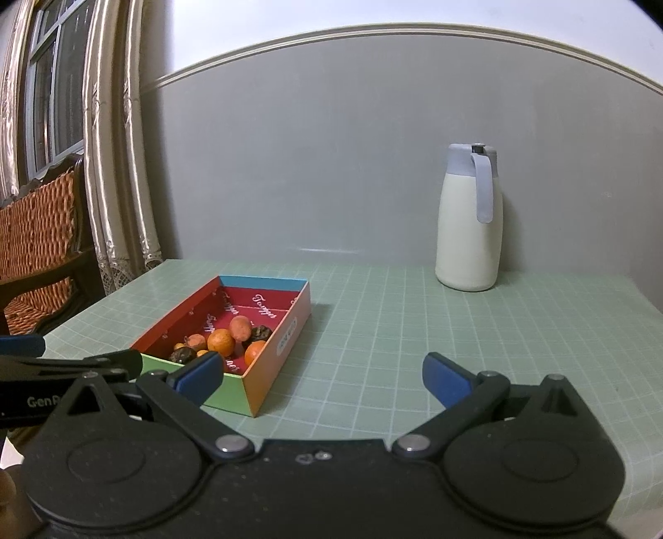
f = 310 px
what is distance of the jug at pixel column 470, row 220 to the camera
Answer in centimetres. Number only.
47
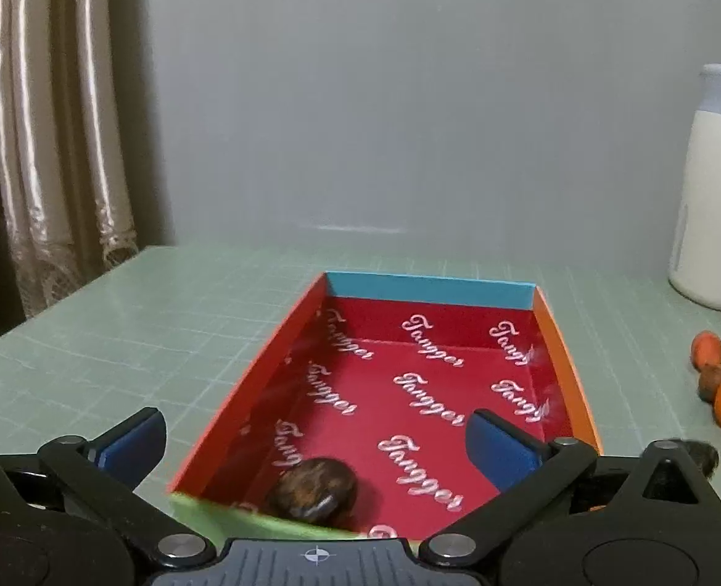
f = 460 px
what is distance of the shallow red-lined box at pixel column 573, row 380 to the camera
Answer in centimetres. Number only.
22
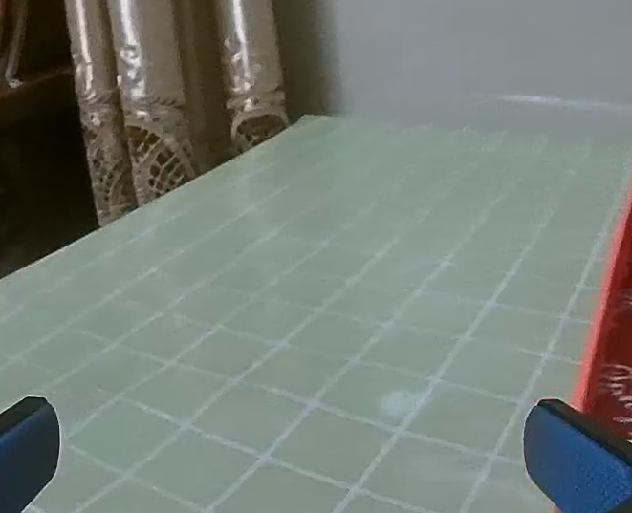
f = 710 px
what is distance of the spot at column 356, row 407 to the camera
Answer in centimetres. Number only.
27
